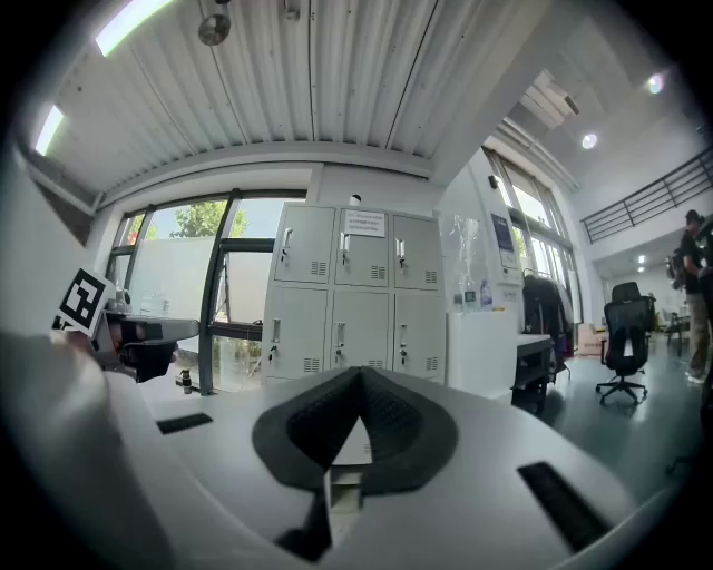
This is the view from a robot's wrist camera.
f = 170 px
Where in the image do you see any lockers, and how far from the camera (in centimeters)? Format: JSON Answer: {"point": [351, 298], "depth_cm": 77}
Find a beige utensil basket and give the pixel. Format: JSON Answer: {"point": null}
